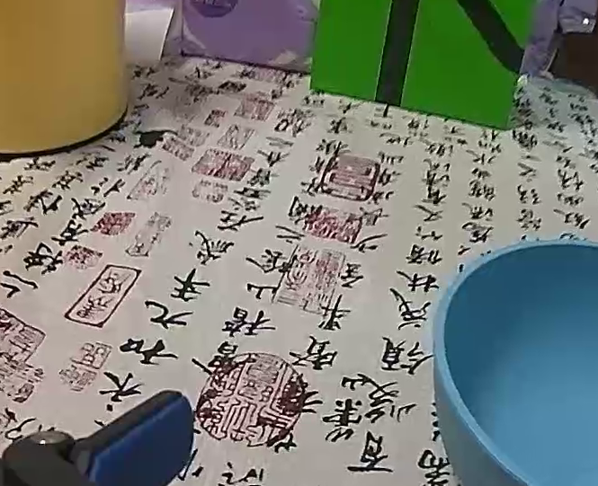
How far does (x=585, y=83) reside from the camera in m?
1.10

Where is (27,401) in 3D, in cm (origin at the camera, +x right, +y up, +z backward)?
(-11.8, -6.7, -26.7)

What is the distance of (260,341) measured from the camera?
31.0 centimetres

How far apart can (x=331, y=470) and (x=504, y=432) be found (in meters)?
0.07

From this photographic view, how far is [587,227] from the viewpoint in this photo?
0.42m

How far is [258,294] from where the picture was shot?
33.8cm

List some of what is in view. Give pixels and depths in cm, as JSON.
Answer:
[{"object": "blue bowl", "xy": [593, 362], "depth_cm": 27.1}, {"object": "patterned tablecloth", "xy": [233, 263], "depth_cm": 35.8}]

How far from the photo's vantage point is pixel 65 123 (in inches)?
16.98

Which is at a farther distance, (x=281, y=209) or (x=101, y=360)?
(x=281, y=209)

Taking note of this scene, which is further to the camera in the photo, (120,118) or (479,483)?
(120,118)

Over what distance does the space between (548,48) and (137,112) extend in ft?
2.78

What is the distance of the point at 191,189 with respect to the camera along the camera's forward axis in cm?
41.2

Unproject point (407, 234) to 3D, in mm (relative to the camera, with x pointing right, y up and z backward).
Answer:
(64, 5, -392)

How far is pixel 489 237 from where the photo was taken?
0.40 meters

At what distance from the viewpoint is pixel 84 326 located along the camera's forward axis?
0.31 metres

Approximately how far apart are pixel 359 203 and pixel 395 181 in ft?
0.14

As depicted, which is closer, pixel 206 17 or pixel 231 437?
pixel 231 437

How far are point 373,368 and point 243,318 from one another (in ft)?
0.22
